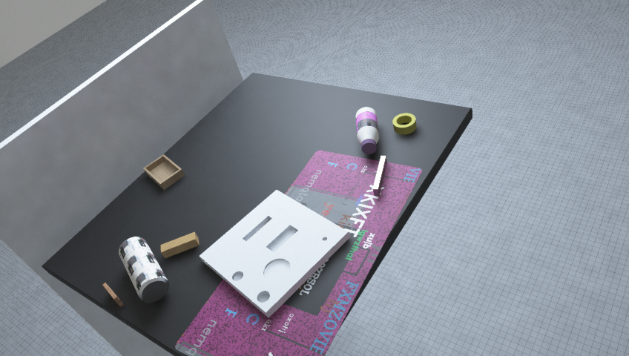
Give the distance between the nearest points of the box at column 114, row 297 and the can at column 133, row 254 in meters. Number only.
0.034
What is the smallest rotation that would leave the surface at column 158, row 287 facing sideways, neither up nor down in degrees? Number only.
0
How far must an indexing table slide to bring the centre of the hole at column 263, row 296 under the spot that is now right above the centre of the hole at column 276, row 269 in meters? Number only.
0.053
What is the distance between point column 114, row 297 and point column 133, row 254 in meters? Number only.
0.078
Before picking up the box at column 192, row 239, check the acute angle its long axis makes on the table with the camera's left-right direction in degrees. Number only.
16
